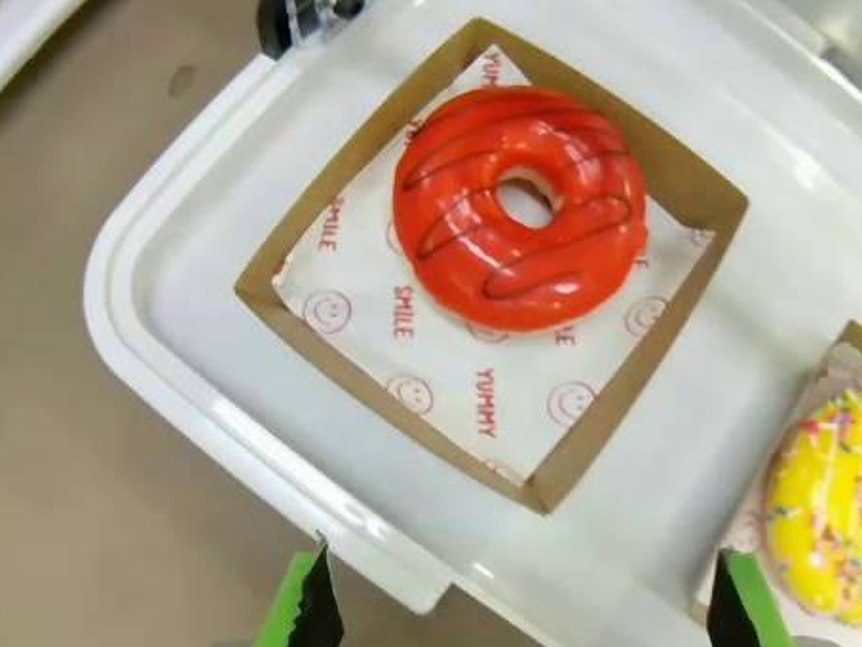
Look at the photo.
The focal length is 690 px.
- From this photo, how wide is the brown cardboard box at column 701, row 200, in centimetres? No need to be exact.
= 14
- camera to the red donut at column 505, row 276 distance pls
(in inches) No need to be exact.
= 9
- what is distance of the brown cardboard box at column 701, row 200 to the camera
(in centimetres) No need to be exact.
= 25
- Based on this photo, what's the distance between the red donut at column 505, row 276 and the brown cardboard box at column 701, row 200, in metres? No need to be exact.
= 0.09
